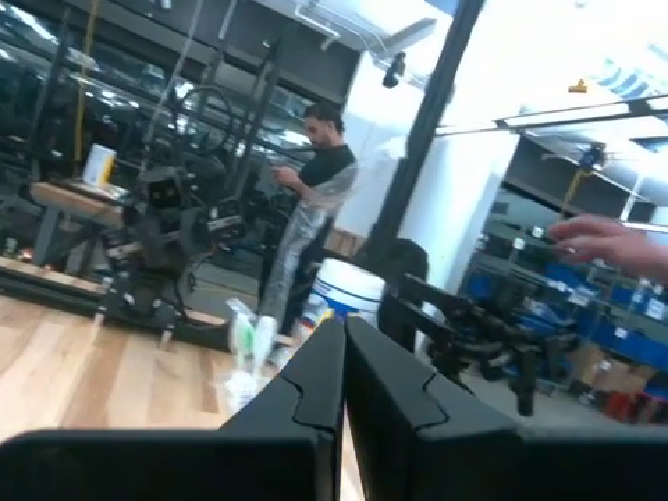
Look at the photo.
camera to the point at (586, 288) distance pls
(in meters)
5.259 meters
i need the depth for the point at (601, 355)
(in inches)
209.8 inches
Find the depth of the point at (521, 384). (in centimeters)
89.9 centimeters
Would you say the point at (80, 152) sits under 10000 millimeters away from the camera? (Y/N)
Y
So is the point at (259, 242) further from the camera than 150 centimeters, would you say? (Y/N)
Y
